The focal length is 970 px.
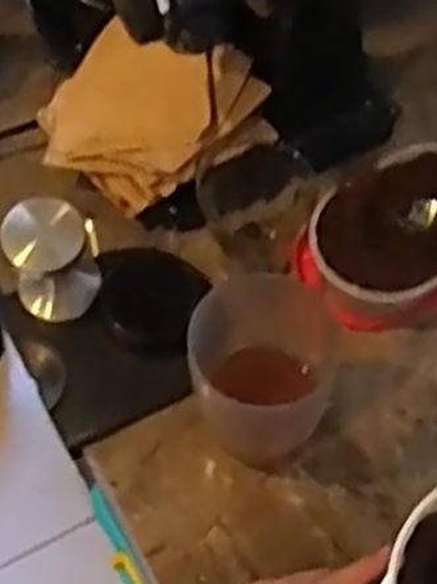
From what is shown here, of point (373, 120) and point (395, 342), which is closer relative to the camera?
point (395, 342)

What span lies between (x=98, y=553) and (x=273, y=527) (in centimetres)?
102.2

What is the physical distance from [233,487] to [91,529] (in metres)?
1.00

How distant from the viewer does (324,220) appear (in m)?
0.67

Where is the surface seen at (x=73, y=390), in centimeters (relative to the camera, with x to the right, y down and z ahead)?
(-9.6, 6.6, 64.8)

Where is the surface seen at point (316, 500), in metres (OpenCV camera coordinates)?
(0.065, 0.137, 0.633)

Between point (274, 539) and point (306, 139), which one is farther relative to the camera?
point (306, 139)

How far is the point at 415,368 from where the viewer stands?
66.9 cm

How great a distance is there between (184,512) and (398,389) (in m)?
0.17

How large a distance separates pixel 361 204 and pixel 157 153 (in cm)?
14.8

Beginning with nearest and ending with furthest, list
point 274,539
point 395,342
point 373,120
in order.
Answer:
point 274,539 < point 395,342 < point 373,120

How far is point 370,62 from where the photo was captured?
2.570 ft

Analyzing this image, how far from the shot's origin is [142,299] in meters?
0.66

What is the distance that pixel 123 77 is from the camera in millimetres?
717

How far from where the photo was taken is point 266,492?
62.7 cm

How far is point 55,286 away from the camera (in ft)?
2.20

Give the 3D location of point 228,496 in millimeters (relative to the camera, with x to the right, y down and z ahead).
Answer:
(6, 132, 622)

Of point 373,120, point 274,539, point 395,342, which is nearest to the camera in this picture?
point 274,539

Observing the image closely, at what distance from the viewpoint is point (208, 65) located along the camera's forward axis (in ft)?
2.34

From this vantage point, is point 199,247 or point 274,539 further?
point 199,247

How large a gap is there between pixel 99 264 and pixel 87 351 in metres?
0.08

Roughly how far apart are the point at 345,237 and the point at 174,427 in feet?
0.57

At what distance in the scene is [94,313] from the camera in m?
0.67
